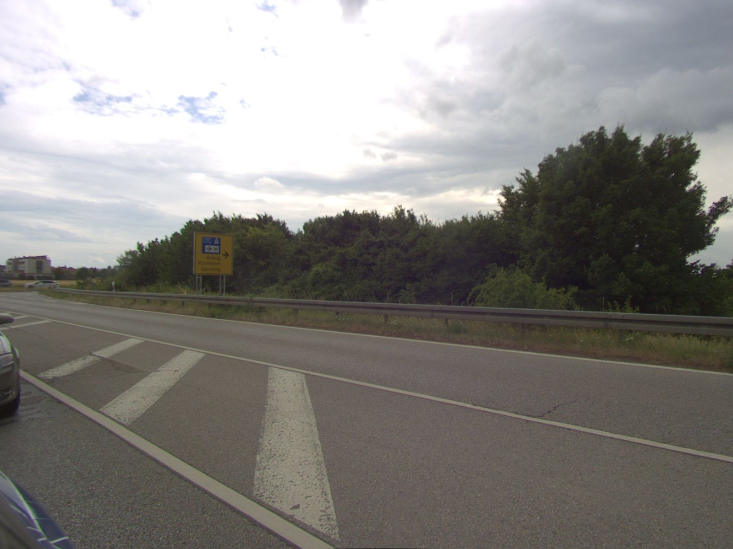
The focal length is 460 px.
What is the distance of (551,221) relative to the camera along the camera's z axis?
18297 mm

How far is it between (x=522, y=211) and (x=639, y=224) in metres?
8.10

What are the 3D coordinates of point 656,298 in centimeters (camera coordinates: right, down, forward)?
(1122, 93, 1724)

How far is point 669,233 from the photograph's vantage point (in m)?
16.1

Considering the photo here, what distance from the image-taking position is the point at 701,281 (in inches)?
703

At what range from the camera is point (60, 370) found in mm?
7761

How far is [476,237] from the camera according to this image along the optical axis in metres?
23.2

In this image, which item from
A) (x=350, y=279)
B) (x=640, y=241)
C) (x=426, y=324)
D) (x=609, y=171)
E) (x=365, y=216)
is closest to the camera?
(x=426, y=324)

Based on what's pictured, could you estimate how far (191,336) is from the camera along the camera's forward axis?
12.3 metres

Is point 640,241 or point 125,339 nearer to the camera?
point 125,339

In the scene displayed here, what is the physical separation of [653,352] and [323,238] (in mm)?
26143

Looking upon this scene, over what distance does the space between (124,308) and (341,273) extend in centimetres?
1176

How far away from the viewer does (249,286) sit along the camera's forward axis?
3418 cm

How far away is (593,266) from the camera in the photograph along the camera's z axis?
56.1 ft

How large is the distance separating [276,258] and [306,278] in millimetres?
5404

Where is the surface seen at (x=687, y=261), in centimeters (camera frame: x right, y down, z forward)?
(1417, -56, 1965)

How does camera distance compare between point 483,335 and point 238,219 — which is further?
point 238,219

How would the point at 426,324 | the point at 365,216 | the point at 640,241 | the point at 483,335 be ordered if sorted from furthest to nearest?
1. the point at 365,216
2. the point at 640,241
3. the point at 426,324
4. the point at 483,335

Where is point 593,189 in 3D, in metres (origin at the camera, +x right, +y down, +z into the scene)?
(8.81, -3.22, 17.39)

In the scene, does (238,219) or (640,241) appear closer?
(640,241)

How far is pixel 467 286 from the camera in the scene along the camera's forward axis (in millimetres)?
22588

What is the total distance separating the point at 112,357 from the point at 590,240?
16379 millimetres

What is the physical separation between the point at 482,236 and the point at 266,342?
50.3 feet
